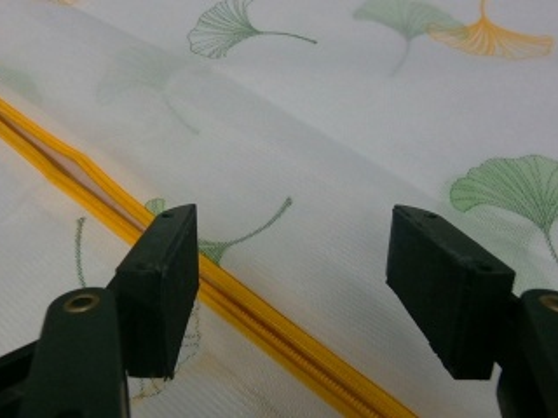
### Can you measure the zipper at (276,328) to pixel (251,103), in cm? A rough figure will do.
9

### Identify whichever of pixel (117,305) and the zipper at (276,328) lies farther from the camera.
zipper at (276,328)

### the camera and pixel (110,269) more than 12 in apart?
no

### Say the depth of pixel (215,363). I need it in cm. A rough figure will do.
11

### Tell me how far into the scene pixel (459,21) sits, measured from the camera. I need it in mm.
191

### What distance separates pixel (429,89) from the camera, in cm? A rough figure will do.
17

